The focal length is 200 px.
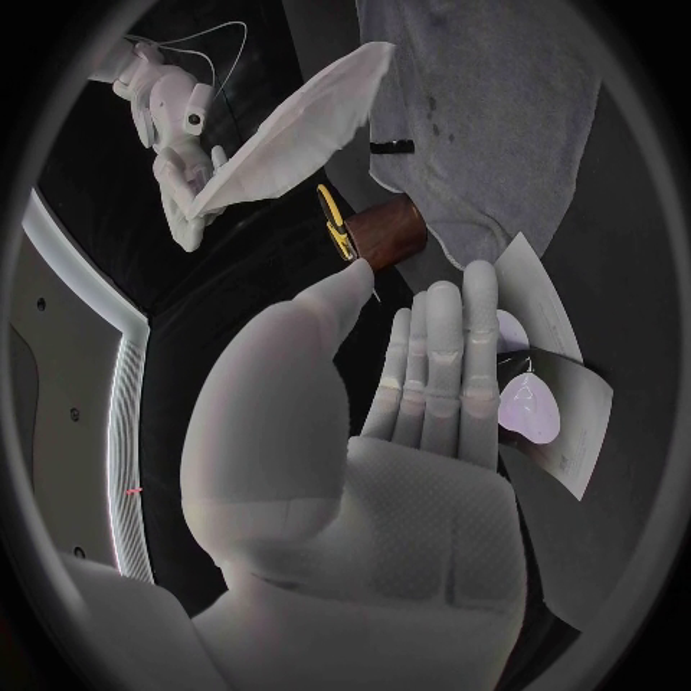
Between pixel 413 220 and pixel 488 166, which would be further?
pixel 413 220

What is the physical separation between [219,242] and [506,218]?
130.6cm

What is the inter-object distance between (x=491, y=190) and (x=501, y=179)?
0.050 feet

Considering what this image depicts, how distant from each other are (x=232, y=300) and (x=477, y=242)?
41.01 inches

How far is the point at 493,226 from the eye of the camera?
0.458 ft

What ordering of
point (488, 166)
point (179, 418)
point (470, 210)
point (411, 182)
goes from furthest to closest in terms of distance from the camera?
point (179, 418) → point (411, 182) → point (470, 210) → point (488, 166)

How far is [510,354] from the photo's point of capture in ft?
0.54

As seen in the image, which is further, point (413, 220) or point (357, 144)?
point (357, 144)

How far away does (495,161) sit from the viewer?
0.11 meters

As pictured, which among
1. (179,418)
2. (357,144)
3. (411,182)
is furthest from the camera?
(179,418)

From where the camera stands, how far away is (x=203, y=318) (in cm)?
90.9

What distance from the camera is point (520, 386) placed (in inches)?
6.55

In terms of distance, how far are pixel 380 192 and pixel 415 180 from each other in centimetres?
12.8

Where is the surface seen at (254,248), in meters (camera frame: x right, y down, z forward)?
(-0.525, -0.440, 0.968)

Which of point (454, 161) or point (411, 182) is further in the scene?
point (411, 182)

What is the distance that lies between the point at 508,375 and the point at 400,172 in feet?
0.84

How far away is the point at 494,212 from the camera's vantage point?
13.5 centimetres

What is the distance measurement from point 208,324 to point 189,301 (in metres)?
0.30

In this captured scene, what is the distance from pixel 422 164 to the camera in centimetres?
19.3

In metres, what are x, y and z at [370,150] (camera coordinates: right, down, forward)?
(0.039, -0.270, 0.271)

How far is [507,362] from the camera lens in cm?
16.8

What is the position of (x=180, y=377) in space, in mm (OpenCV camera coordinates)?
(-908, 137, 825)

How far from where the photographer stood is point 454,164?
0.502 feet
